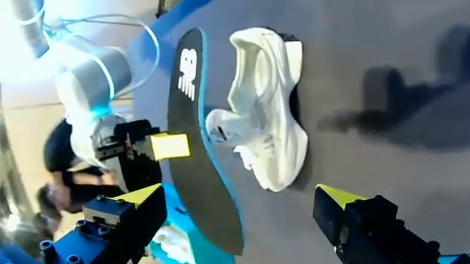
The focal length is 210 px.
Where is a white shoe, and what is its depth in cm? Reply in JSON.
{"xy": [260, 128], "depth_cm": 30.7}
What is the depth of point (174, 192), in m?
0.656
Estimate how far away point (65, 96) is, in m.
0.298
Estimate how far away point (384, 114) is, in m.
0.266
